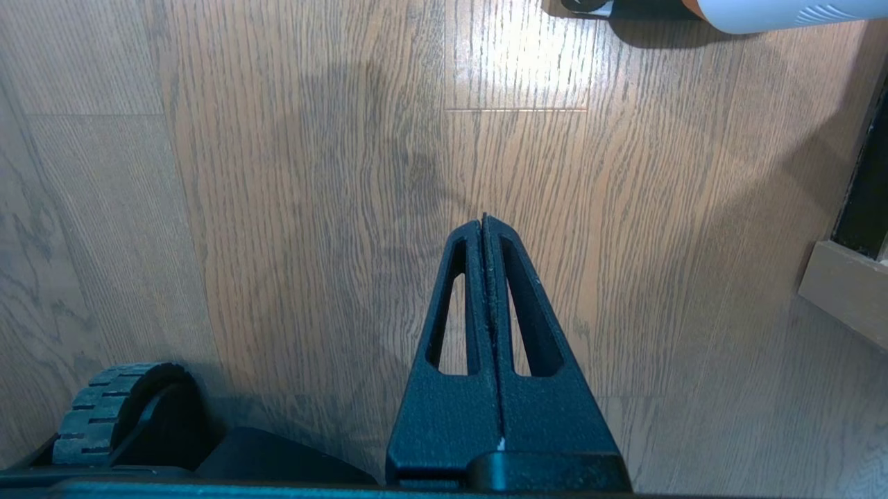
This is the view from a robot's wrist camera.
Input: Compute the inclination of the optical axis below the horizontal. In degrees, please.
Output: 69
